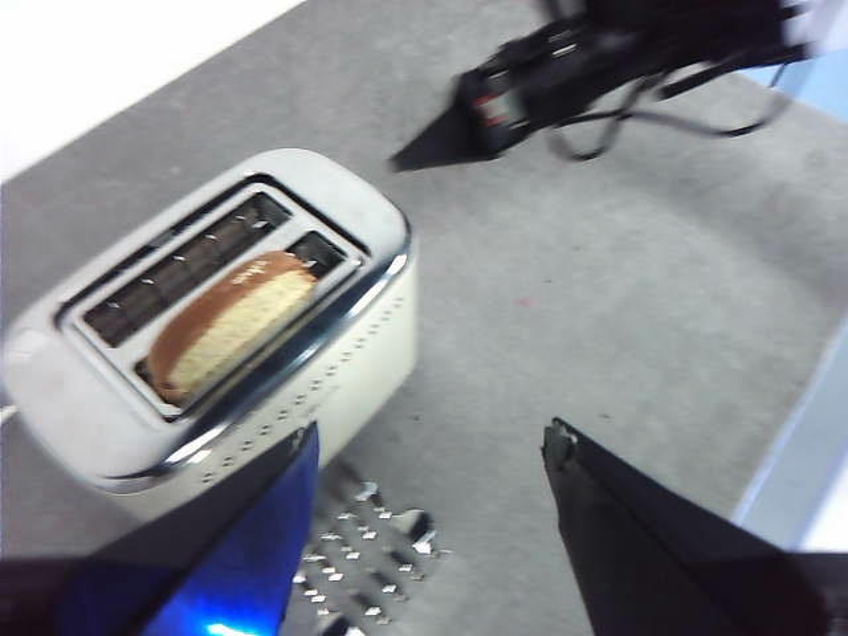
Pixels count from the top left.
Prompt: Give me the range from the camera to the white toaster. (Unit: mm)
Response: Along the camera's viewing axis, the white toaster is 355 mm out.

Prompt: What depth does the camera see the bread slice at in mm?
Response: Measured from the camera, the bread slice is 350 mm away.

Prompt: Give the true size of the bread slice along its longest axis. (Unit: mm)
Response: The physical length of the bread slice comes to roughly 110 mm.

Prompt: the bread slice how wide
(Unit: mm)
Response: The width of the bread slice is 42 mm.

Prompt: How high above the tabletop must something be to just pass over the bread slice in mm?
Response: The top of the bread slice is 198 mm above the tabletop.

